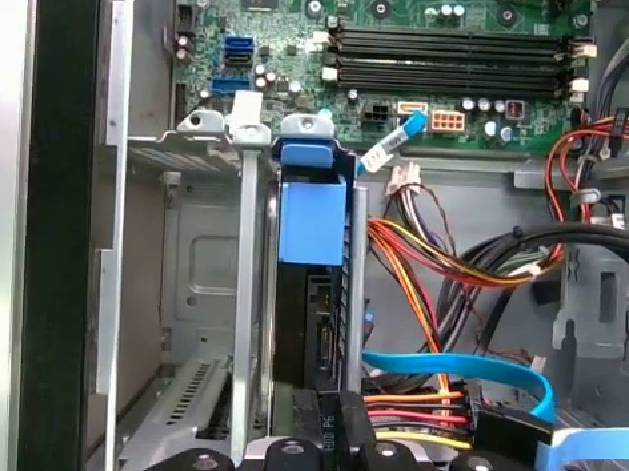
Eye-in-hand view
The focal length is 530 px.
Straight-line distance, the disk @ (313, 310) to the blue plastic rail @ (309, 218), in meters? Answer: 0.031 meters
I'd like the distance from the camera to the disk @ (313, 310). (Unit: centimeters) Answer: 17.7 centimeters
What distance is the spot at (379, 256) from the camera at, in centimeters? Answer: 29.6 centimeters
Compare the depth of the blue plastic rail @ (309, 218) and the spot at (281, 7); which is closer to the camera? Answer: The blue plastic rail @ (309, 218)
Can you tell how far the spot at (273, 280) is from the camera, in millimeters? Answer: 176 millimeters
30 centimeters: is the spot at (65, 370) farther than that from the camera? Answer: Nope
